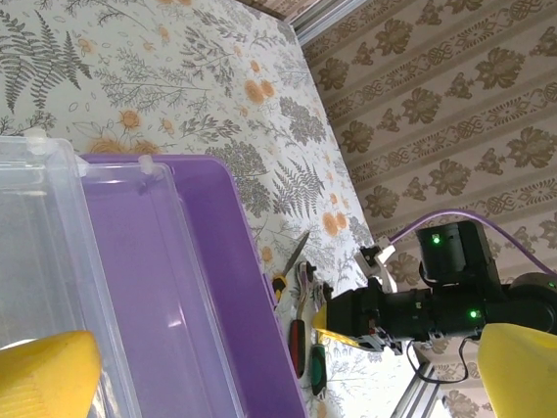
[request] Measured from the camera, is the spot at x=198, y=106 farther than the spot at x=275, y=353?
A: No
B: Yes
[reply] B
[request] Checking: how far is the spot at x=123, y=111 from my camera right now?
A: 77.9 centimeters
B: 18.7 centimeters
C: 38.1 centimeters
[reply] C
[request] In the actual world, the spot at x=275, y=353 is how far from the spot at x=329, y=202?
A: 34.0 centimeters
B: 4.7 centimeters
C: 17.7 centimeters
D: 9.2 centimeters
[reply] A
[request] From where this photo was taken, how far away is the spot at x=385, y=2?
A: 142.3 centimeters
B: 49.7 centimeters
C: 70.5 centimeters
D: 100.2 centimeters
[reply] C
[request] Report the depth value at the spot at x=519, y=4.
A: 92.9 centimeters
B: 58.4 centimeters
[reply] B
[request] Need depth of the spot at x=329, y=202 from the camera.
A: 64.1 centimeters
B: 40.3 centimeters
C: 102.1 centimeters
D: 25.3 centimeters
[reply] A
